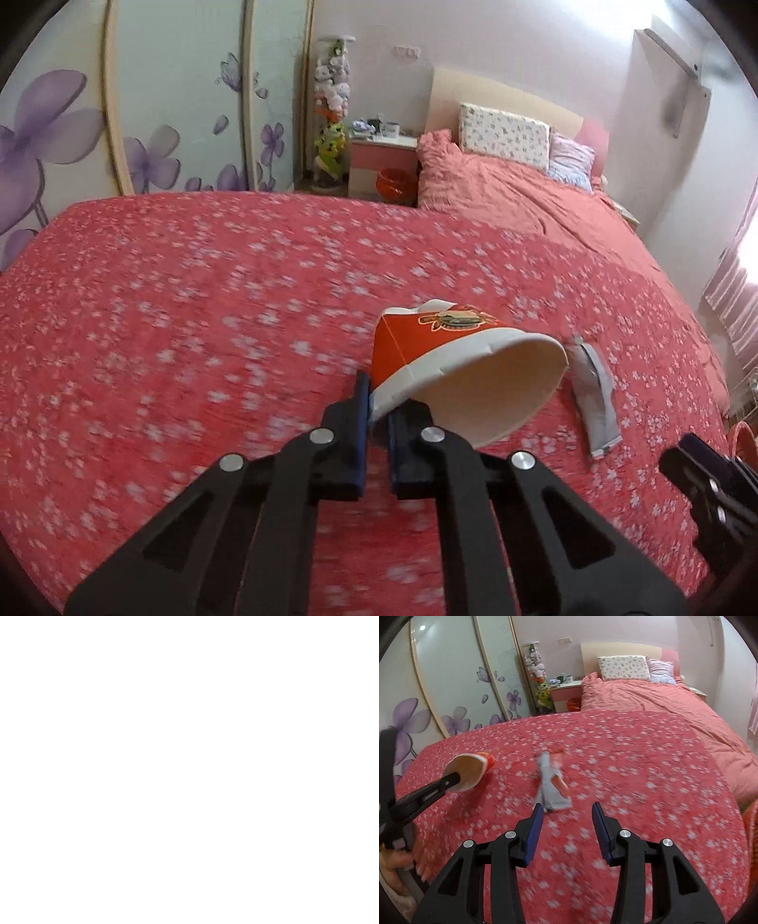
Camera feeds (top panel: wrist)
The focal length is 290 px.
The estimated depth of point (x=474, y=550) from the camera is 1.5 inches.
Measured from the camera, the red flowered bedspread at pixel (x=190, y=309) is 7.8 inches away.
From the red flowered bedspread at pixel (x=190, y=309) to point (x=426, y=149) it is 63.4 inches.
